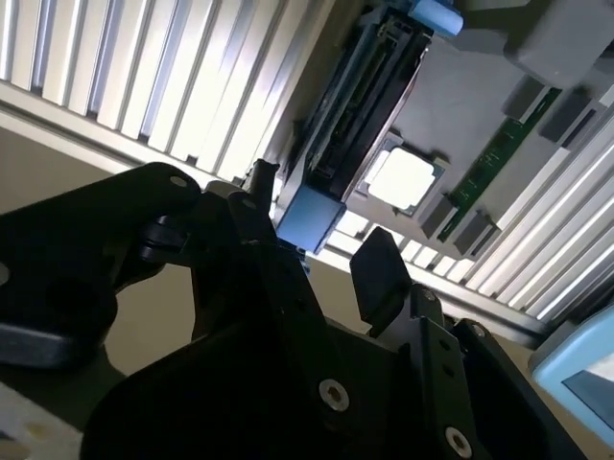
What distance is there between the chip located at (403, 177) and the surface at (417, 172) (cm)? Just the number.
1.2
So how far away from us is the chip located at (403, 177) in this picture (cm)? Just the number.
29.8
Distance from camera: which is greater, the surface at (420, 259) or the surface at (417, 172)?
surface at (420, 259)
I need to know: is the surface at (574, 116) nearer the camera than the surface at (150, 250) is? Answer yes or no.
No.
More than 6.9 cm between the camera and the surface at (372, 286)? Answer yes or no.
Yes.
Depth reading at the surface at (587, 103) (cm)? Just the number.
25.5
